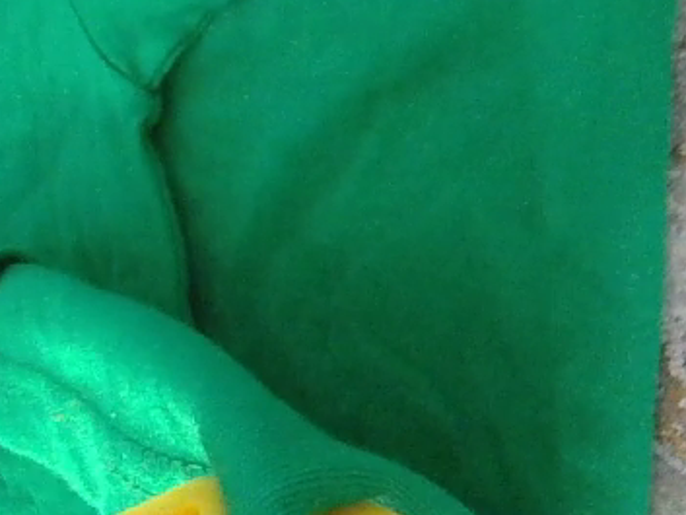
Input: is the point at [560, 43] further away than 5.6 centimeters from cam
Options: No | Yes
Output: Yes
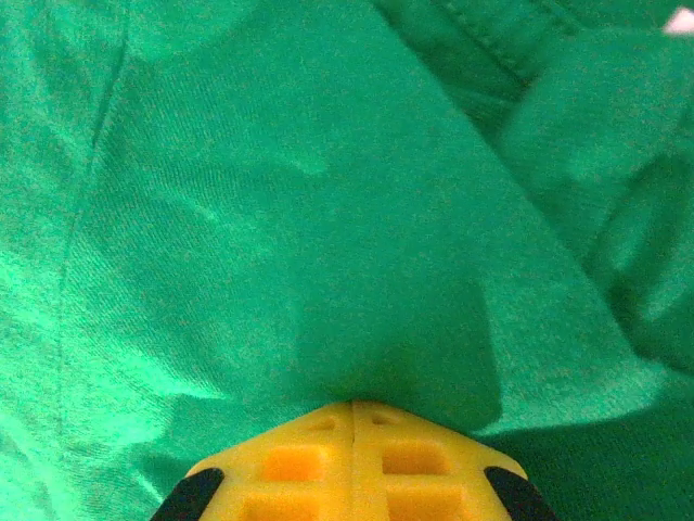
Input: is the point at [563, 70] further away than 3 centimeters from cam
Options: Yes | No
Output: Yes
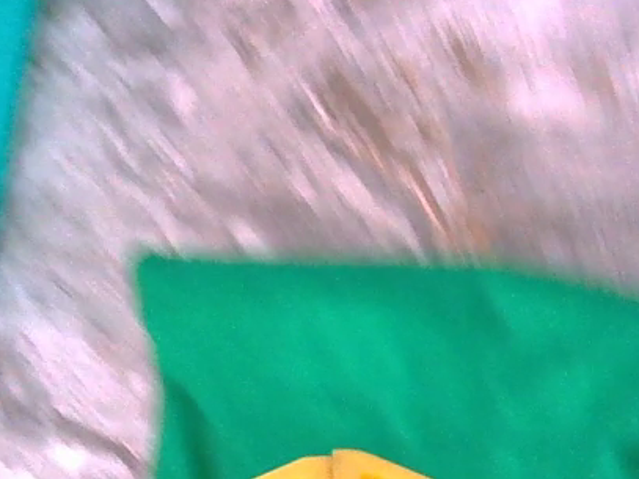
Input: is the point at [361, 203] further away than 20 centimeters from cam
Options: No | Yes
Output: Yes
